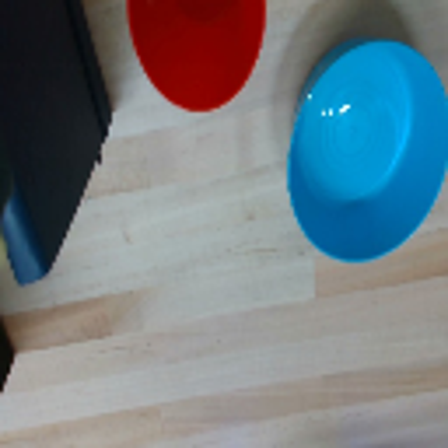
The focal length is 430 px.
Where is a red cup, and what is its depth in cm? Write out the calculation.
Pixel: (197, 54)
Edges: (141, 56), (257, 56)
Size in pixels = 257 - 141 = 116 px
True size ≈ 6.3 cm
Depth = focal length × true size / size in pixels = 430 × 6.3 / 116 = 23.4 cm
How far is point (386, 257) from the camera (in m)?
0.377
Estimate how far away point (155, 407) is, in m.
0.434
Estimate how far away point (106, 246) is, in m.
0.368
